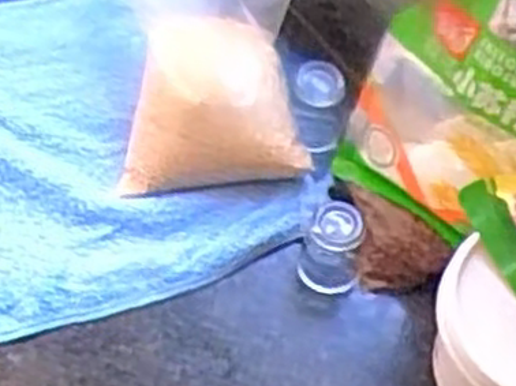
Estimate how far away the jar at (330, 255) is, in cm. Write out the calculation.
Edge pixels: (337, 201), (324, 296)
True size ≈ 6.4 cm
Apparent size = sqrt((337 - 324)^2 + (296 - 201)^2) = 96 px
Focal length ≈ 1000 px
Depth = focal length * true size / apparent size = 1000 * 6.4 / 96 = 66.7 cm
